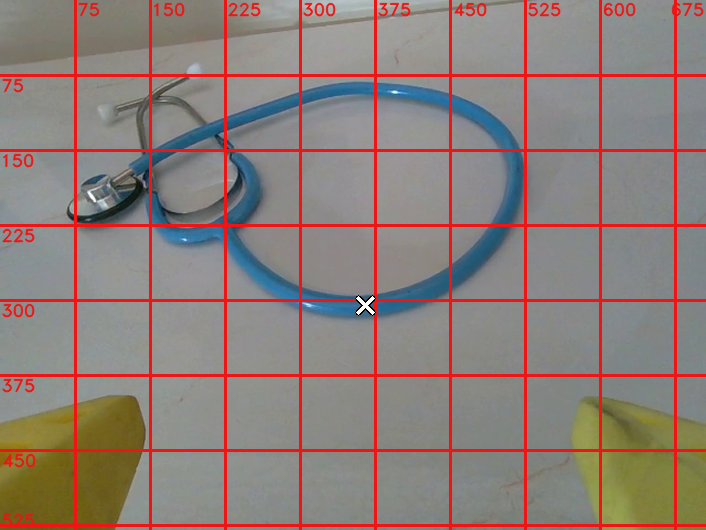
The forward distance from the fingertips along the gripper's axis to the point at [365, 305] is 3.7 inches.
